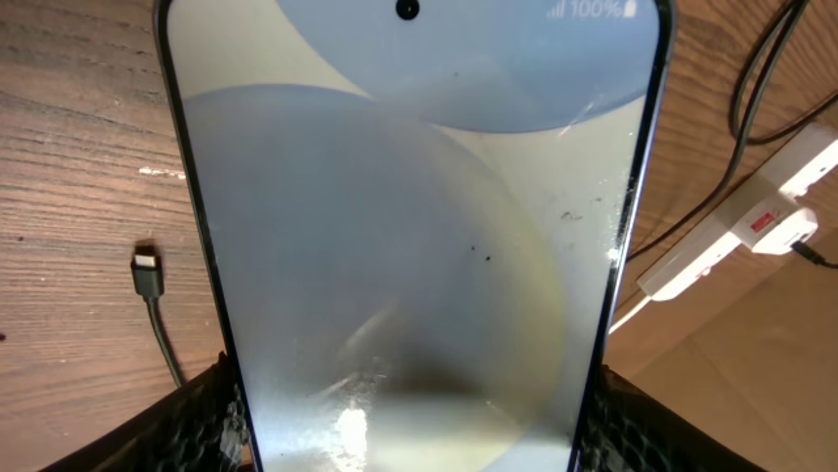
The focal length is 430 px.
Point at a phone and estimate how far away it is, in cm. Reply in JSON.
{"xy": [414, 133], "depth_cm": 6.4}
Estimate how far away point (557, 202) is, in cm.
7.0
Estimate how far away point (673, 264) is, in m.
0.424
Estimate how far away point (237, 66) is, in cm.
6.0
